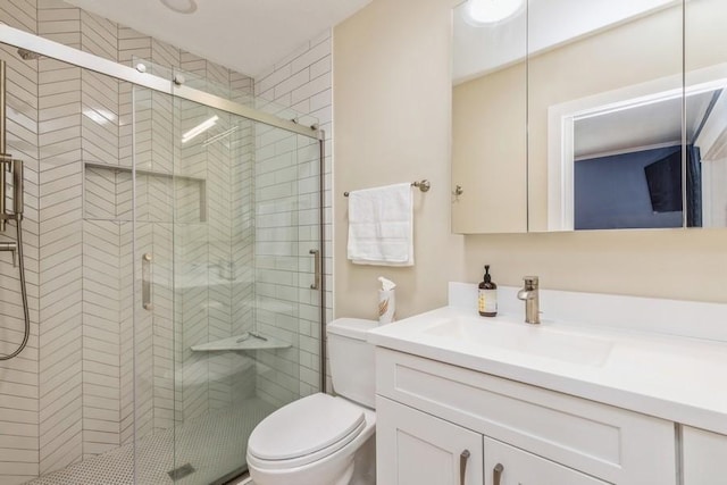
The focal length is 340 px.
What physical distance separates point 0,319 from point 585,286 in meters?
2.50

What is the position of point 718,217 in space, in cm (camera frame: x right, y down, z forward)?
(95, -7, 90)

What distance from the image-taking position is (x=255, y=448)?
121cm

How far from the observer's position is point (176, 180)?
1.53 meters

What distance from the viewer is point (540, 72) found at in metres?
1.21

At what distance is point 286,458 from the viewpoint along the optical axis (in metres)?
1.15

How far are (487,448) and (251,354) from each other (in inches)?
52.8

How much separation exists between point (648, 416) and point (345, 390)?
1.23 m

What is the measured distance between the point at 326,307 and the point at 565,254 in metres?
1.29

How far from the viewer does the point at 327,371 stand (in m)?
2.05

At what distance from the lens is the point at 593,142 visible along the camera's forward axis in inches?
43.3

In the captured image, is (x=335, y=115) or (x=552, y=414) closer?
(x=552, y=414)

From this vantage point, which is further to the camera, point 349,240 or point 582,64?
point 349,240

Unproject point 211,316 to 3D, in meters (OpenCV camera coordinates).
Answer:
(-0.74, 0.36, 1.65)

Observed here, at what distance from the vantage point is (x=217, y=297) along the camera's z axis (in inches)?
65.8

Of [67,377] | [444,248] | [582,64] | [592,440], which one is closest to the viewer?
[592,440]

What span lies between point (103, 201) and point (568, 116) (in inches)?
89.9

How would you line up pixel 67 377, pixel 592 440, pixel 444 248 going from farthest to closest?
pixel 67 377 > pixel 444 248 > pixel 592 440

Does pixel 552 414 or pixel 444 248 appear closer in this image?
pixel 552 414

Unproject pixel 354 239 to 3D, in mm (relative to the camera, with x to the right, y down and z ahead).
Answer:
(-45, -18, 1771)

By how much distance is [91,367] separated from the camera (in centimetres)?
184

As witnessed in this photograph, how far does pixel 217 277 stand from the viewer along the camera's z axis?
166cm

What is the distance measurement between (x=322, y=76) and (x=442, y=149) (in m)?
1.01
